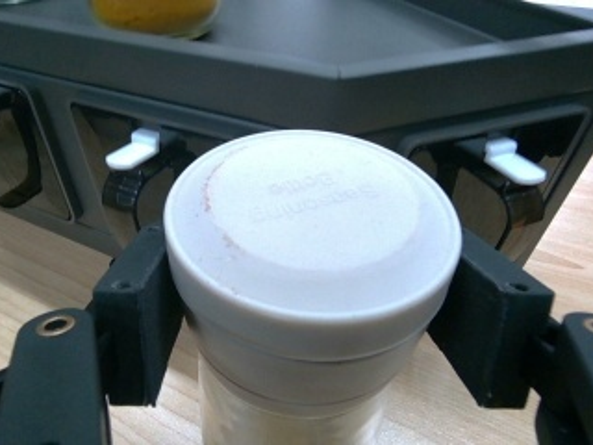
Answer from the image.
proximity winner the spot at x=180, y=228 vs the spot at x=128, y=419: the spot at x=180, y=228
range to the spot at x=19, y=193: 7.2 inches
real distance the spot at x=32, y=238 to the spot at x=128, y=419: 5.5 inches
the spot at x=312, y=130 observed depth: 4.0 inches
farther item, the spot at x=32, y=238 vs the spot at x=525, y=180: the spot at x=32, y=238
